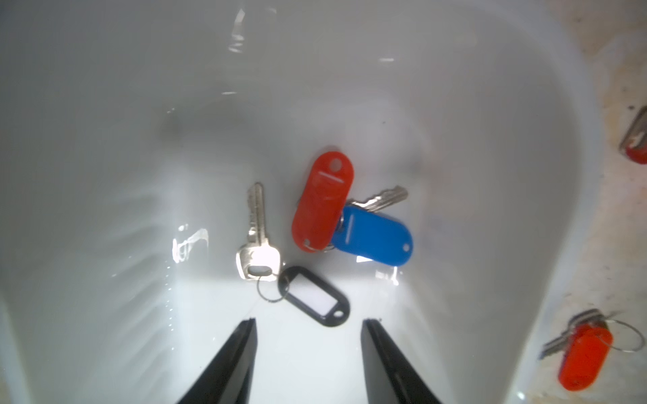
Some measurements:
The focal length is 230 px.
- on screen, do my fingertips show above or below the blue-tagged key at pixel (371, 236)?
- Below.
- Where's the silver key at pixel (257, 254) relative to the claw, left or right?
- Left.
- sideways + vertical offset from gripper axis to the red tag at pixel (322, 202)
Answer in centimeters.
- Right 0.3 centimeters, then up 3.9 centimeters.
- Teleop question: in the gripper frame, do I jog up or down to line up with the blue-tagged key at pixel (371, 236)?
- Up.
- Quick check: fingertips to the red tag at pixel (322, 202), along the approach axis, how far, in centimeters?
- Roughly 3.4 centimeters.
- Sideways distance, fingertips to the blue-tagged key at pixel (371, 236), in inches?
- Right 1.1 inches.
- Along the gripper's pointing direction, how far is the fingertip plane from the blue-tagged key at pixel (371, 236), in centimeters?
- Roughly 3.3 centimeters.
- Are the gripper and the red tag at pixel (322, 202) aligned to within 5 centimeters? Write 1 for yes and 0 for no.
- 1
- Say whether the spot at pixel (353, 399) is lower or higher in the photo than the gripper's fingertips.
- Lower.
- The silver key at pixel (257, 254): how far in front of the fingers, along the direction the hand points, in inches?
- Roughly 1.6 inches.
